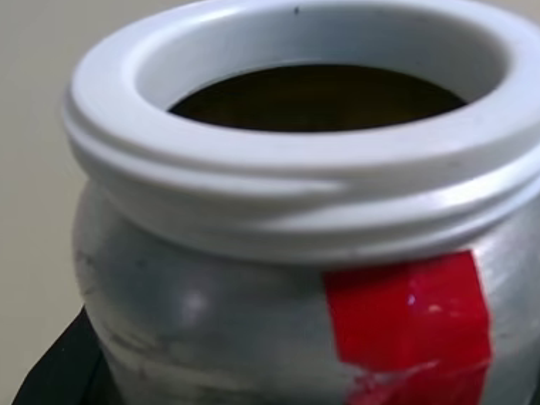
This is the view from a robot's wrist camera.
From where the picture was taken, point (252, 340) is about 2.3 inches away.
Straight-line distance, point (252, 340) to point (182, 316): 0.3 inches.
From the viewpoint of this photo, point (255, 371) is 2.3 inches away.
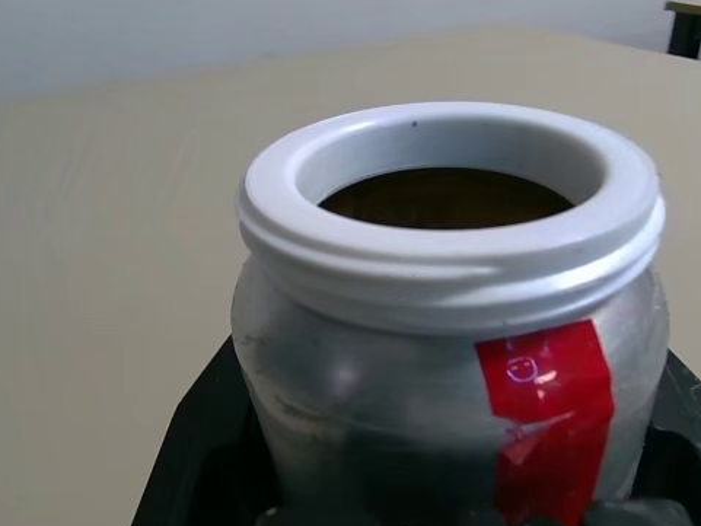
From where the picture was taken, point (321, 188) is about 3.6 inches away.
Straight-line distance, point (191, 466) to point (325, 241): 1.5 inches.
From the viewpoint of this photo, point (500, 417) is 2.5 inches away.
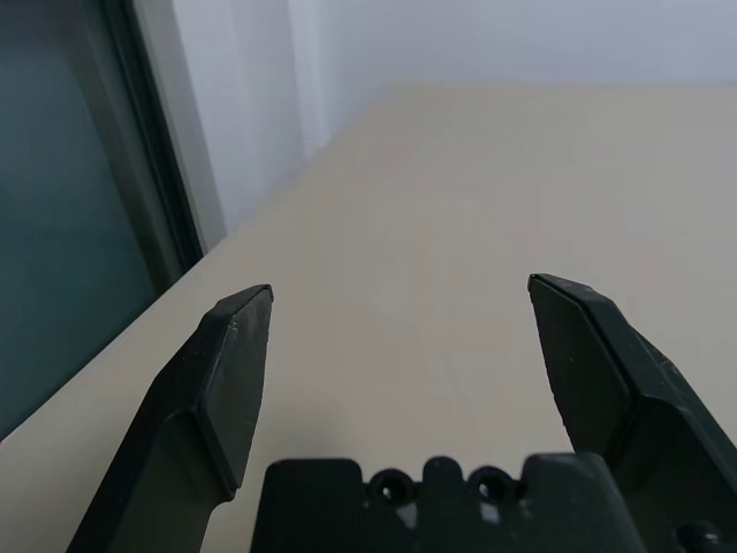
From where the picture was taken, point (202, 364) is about 3.3 inches away.
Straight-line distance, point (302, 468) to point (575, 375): 2.5 inches.
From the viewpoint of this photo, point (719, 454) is 2.5 inches away.
